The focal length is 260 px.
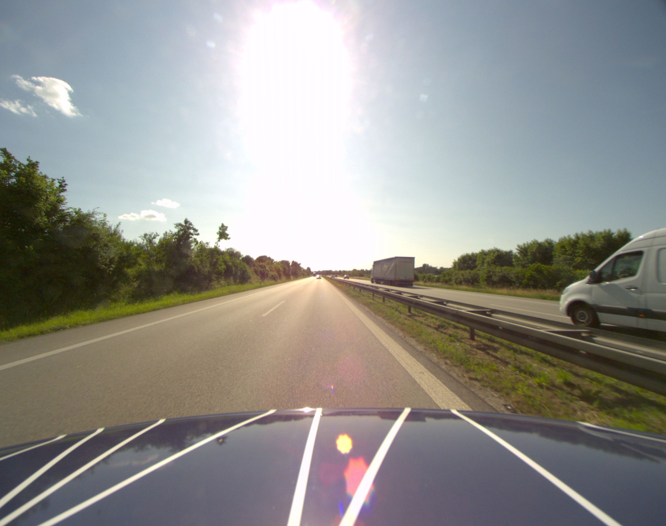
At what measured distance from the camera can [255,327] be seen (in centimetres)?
823

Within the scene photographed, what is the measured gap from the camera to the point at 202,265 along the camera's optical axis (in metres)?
26.4

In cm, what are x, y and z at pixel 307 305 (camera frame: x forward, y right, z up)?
(1416, -148, -233)

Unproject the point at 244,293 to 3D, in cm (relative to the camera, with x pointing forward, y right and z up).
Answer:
(2445, -857, -300)

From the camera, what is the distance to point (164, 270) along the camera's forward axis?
22786 millimetres

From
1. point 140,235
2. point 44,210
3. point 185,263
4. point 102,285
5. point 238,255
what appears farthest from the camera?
point 238,255

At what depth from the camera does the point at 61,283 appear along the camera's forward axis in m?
11.8

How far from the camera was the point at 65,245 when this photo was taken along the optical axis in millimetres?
11143

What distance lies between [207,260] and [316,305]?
1839cm

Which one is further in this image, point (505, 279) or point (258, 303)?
point (505, 279)

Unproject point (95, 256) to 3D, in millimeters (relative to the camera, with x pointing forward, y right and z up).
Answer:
(12545, -11982, 320)

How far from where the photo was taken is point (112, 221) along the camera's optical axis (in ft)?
49.7

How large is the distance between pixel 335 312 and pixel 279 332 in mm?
4137

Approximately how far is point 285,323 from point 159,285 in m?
15.6

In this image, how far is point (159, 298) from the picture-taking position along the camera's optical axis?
1806 cm

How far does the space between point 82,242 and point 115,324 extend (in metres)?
5.14

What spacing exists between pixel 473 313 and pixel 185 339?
35.0 ft

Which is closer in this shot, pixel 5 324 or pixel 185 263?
pixel 5 324

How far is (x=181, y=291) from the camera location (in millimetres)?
21622

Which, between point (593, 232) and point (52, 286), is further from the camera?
point (593, 232)

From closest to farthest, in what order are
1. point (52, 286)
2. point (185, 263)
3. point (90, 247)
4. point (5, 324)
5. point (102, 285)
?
point (5, 324), point (52, 286), point (90, 247), point (102, 285), point (185, 263)

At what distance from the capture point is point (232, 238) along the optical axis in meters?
35.5

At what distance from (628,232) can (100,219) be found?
335 ft
